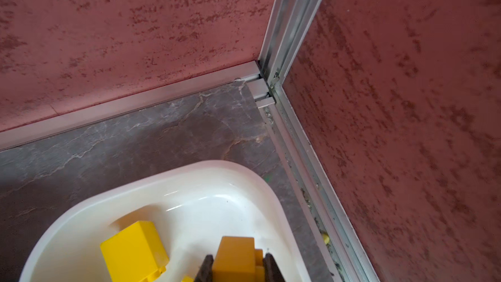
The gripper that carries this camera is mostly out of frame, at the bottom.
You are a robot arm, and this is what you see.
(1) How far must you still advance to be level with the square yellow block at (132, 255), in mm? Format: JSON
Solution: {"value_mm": 35}
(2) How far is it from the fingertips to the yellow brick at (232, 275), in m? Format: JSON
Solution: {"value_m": 0.023}
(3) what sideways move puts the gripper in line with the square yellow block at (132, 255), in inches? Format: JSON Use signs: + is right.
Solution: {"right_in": -3.0}
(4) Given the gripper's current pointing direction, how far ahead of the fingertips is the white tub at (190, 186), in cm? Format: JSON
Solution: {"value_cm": 7.0}
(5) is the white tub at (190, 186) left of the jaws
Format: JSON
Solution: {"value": true}
